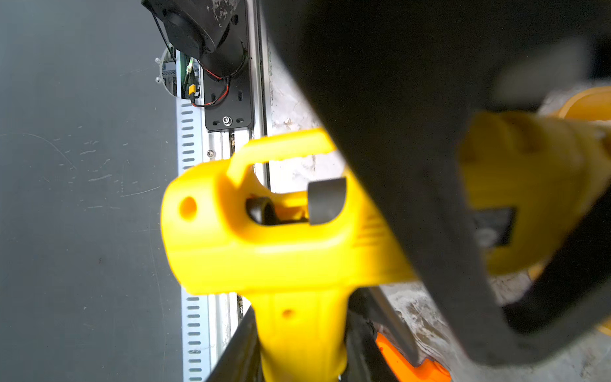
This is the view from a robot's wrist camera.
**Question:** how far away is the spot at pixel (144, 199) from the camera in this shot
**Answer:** The depth is 32.3 cm.

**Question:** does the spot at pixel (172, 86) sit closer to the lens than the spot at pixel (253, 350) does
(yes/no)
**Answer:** No.

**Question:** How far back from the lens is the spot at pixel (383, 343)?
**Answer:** Approximately 27.2 cm.

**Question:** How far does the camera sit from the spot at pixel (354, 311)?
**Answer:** Somewhere near 8.6 cm.

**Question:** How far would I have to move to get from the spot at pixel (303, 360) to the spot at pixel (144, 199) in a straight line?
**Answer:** I get 34.9 cm.

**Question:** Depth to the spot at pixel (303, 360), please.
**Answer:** Around 7.1 cm.

